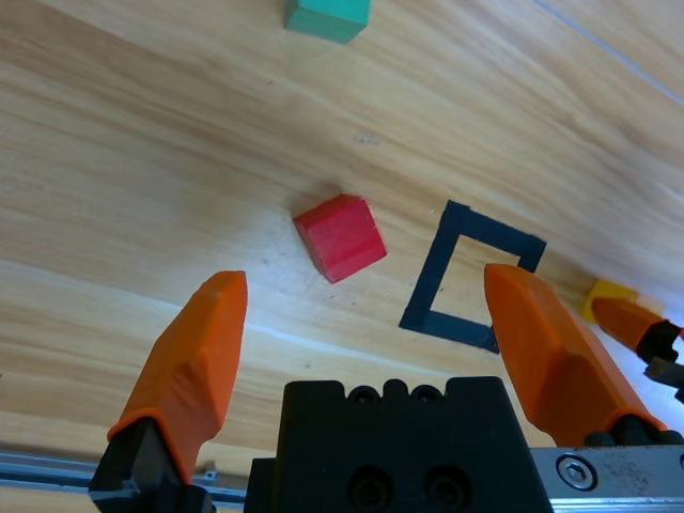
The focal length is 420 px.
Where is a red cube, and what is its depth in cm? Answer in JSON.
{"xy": [338, 232], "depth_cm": 25.0}
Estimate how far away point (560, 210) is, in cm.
34.5
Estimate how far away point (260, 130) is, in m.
0.26
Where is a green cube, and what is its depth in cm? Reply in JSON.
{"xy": [336, 20], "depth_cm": 22.9}
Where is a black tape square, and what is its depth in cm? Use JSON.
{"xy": [460, 221], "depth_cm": 31.9}
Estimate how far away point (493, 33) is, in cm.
29.5
